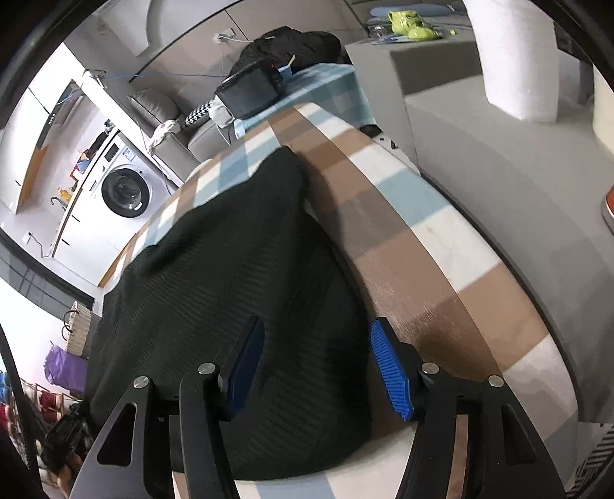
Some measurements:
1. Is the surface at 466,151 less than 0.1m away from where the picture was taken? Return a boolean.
False
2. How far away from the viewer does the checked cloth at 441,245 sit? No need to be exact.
Somewhere near 0.16m.
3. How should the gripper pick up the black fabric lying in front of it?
Gently pinch an edge and lift.
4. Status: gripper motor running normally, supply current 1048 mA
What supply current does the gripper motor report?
1048 mA
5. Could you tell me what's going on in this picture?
A gripper with blue-padded fingers hovers over a dark piece of fabric on a brown, white and blue checked cloth, with a washing machine and other household items in the background.
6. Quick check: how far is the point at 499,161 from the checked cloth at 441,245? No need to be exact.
I get 0.08m.
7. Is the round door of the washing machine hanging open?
No, the washing machine door is closed.
